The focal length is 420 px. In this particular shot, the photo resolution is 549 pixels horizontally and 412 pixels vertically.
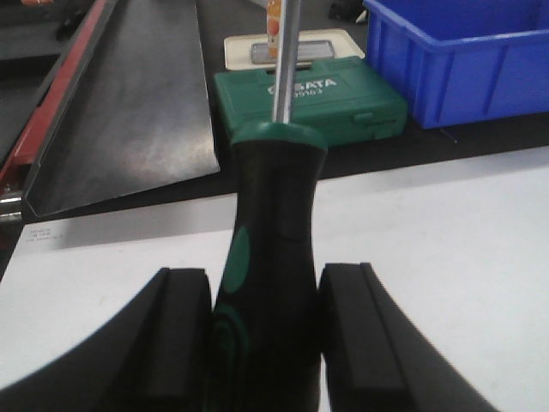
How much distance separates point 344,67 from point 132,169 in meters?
0.498

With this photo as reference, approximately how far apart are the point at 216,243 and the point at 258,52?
0.713 m

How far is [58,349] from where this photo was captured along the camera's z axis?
534mm

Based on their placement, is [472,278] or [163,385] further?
[472,278]

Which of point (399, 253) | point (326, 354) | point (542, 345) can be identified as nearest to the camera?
point (326, 354)

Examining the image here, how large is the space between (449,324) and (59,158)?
70.4 centimetres

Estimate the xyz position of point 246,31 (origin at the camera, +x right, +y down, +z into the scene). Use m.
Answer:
(-0.061, -0.521, 1.422)

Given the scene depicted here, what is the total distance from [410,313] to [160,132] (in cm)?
54.7

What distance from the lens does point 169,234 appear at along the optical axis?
693 millimetres

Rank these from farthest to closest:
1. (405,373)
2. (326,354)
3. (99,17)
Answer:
1. (99,17)
2. (326,354)
3. (405,373)

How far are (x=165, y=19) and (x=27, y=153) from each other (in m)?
0.805

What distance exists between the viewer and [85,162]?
2.557ft

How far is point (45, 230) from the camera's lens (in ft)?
2.358

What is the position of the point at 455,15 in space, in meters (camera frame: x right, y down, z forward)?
(0.463, -0.417, 1.040)

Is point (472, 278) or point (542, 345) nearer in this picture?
point (542, 345)

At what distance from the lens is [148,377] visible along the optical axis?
0.078m

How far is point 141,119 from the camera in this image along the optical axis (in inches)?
34.59

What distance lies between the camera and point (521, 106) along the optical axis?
0.840 metres

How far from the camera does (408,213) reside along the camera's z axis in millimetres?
706

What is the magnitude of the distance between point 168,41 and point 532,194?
1.019m

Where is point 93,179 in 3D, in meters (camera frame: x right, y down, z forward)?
(-0.292, -0.013, 0.728)

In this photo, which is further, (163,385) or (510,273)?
(510,273)

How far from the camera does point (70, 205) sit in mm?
677
